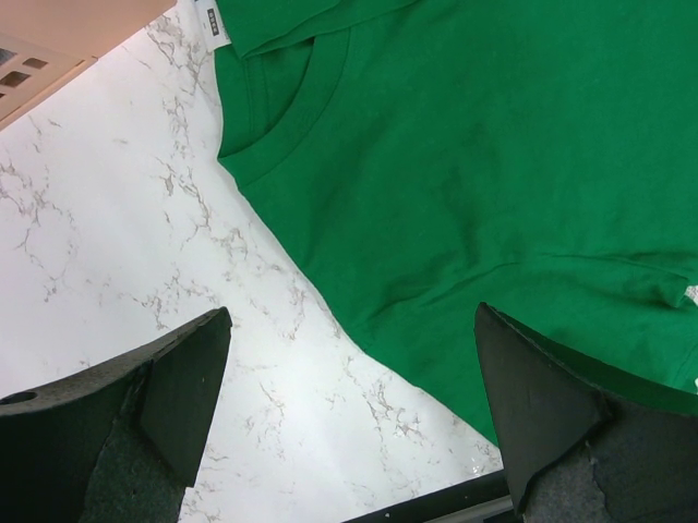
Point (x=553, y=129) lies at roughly 25 cm from the camera.
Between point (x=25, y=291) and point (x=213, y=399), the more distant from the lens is point (x=25, y=291).
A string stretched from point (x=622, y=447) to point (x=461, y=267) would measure 20 cm.
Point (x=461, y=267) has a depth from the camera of 27 cm.
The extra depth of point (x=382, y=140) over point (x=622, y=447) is 19 cm.
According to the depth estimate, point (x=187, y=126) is 27 cm from the camera.
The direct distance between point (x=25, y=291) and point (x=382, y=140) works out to 27 cm.
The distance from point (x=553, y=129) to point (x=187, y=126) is 22 cm.
